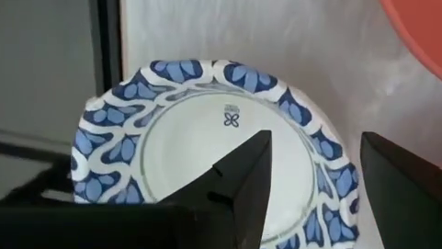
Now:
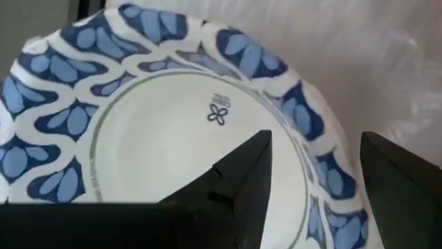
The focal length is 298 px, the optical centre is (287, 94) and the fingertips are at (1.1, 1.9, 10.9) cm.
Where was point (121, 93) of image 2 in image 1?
[155, 120]
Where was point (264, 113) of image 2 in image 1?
[266, 111]
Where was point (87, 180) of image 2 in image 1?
[144, 191]
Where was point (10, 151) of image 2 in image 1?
[89, 182]
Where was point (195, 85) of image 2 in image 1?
[209, 102]
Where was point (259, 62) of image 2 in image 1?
[257, 82]
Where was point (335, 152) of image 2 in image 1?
[322, 129]
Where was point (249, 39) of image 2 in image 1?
[247, 66]
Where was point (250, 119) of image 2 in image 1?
[257, 118]
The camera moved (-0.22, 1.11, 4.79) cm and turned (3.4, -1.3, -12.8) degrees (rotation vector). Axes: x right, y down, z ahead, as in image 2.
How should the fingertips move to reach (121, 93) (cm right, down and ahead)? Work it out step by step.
In image 1: (155, 120)
Lens distortion: small
Without the rotation = (155, 120) rotated by (-3.4, 1.3, 12.8) degrees = (158, 108)
Shift in x = 158 - 121 = 37 px
Pixels from centre = 158 - 287 = -129 px
Depth = (focal length · move right - pixels from centre · move ahead) / shift = (298 · (-0.22) - (-129) · 4.79) / 37 = (-65.56 - (-617.91)) / 37 = 552.35 / 37 = 14.9 cm
Right of the camera = (x - centre x) · depth / focal length = (121 - 287) · 14.9 / 298 = -8.3 cm
Down from the camera = (y - centre y) · depth / focal length = (93 - 94) · 14.9 / 298 = -0.1 cm
Offset = (right, down, depth) - fingertips = (-8.3, -0.1, 14.9) - (1.1, 1.9, 10.9) = (-9.4, -2.0, 4.0) cm
Between the fingers? no
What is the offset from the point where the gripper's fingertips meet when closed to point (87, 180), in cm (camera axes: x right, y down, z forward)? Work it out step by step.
In image 1: (144, 191)
Lens distortion: small
Without the rotation = (144, 191) rotated by (-3.4, 1.3, 12.8) degrees = (130, 176)
Shift in x = 130 - 87 = 43 px
Pixels from centre = 130 - 287 = -157 px
Depth = (focal length · move right - pixels from centre · move ahead) / shift = (298 · (-0.22) - (-157) · 4.79) / 43 = (-65.56 - (-752.03)) / 43 = 686.47 / 43 = 16.0 cm
Right of the camera ≈ -10.9 cm
Down from the camera ≈ 4.7 cm
Offset = (right, down, depth) - fingertips = (-10.9, 4.7, 16.0) - (1.1, 1.9, 10.9) = (-12.0, 2.8, 5.1) cm
Between the fingers? no
